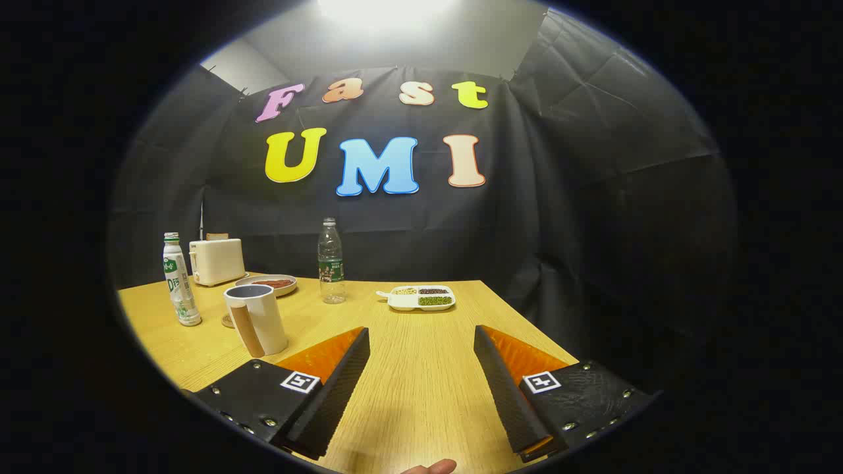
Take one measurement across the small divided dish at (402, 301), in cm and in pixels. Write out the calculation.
Physical span ≈ 16.3 cm
Edge pixels: (387, 299), (455, 297)
Span in pixels = √((455 − 387)² + (299 − 297)²) = 68 px
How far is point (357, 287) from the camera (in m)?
0.665
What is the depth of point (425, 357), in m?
0.263
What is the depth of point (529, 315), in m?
0.897
